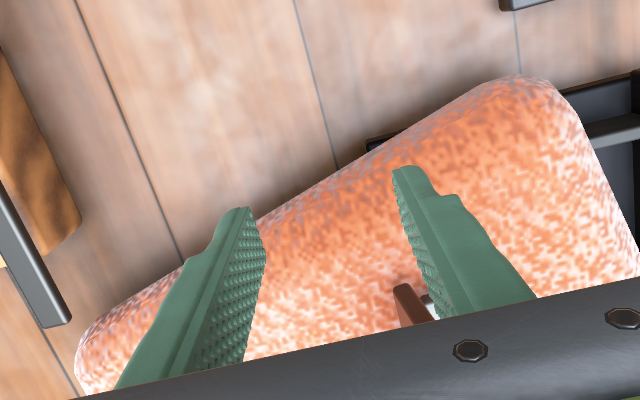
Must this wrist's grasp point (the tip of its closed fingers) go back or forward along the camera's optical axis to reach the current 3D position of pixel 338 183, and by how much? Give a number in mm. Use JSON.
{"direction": "forward", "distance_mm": 74}

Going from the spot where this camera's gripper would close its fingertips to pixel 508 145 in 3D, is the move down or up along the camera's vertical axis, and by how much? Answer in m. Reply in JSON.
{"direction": "up", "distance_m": 0.032}

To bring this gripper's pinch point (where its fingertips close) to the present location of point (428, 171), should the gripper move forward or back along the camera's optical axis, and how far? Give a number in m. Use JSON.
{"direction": "forward", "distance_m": 0.052}

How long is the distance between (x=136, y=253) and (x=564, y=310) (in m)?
0.305

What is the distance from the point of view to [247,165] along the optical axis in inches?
11.96

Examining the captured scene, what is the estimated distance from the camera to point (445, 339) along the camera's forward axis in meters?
0.069

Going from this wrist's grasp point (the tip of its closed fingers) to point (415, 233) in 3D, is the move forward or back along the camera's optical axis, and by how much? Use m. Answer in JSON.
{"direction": "back", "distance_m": 0.045}

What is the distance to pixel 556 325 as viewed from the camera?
6.6 centimetres

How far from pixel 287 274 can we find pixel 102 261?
0.152m

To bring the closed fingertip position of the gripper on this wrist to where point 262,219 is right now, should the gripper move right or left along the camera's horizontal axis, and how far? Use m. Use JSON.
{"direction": "left", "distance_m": 0.036}

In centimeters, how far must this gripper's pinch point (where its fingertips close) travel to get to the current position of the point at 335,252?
6.8

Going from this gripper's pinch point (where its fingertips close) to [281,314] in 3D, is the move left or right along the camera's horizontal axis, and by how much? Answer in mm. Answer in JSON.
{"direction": "left", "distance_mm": 24}

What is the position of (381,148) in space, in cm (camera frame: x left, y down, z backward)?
(-3.4, -2.8, -26.0)

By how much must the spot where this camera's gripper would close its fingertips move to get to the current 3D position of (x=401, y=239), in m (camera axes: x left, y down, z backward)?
(-0.039, 0.014, -0.059)

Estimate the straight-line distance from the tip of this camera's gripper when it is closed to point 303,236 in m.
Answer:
0.070

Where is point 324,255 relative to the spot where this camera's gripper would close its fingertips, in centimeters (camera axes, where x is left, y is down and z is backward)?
(0.0, 2.3, -6.5)

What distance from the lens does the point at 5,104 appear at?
0.875 ft

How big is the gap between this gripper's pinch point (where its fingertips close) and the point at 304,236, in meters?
0.070

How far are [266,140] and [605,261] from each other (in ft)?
0.665

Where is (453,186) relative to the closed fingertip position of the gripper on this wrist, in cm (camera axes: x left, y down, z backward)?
(-6.4, -1.3, -5.1)
